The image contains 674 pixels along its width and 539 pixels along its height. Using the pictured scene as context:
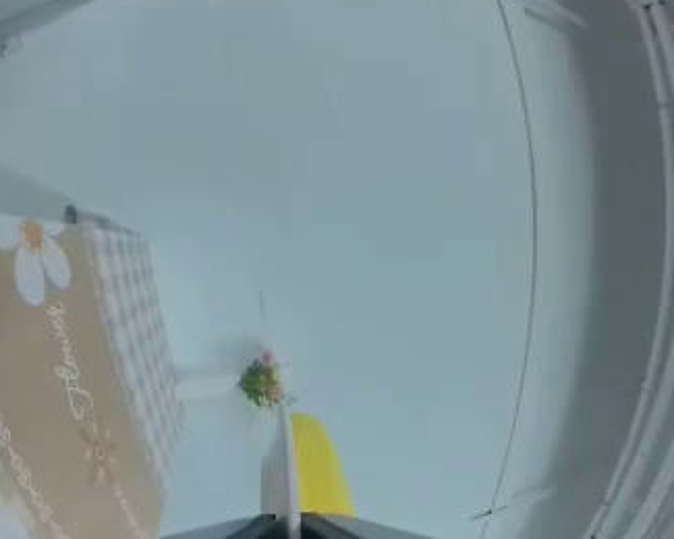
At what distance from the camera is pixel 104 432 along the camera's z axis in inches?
14.11

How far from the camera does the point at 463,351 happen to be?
3.788 feet

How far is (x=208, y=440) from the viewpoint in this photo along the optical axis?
871 mm

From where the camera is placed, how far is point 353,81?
996mm

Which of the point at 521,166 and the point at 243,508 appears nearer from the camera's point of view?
the point at 243,508

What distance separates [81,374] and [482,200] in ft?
4.122

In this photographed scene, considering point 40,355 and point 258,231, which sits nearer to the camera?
point 40,355

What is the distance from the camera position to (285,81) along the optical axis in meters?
0.936

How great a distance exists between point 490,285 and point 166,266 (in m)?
1.114

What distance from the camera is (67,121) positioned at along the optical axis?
74.6 cm

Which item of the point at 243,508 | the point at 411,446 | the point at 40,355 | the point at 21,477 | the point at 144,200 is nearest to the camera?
the point at 21,477

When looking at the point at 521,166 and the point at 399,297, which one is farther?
the point at 521,166

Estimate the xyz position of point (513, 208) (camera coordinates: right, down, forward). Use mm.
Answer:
(666, -256, 1194)

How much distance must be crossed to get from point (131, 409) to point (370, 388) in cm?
78.2

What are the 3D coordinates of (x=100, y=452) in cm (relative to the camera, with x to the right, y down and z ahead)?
(-35.2, 25.5, 32.7)

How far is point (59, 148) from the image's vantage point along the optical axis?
739 mm

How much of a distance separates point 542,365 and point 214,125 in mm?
1585

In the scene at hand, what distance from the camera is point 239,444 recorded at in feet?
2.973

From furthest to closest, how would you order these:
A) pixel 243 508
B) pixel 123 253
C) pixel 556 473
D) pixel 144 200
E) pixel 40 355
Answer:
pixel 556 473 > pixel 243 508 > pixel 144 200 > pixel 123 253 > pixel 40 355

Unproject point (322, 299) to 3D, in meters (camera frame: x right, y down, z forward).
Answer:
(-0.044, 0.092, 0.983)

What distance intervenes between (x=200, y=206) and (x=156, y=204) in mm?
126

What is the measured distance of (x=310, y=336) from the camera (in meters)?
0.974

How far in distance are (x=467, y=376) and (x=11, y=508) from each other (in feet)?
4.392
